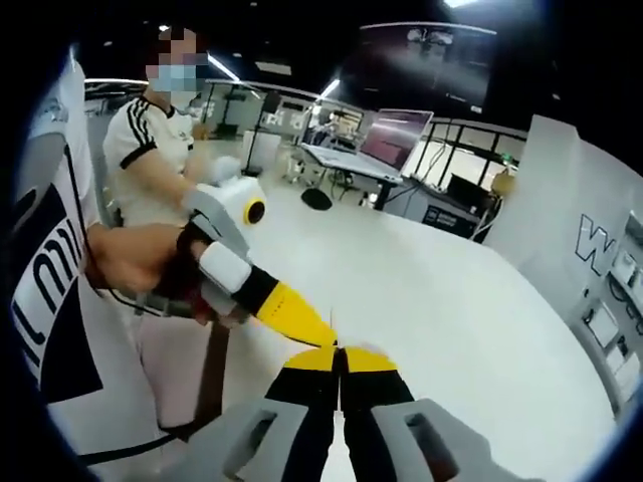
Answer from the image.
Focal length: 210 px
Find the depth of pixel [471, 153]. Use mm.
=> Somewhere near 3209 mm.
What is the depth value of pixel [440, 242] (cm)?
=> It's 65.5 cm away.
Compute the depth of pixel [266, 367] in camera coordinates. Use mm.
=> About 165 mm from the camera.
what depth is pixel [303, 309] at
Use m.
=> The depth is 0.127 m.
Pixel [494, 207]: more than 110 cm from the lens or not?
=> Yes.
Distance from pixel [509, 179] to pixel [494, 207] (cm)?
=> 43.0 cm or so.
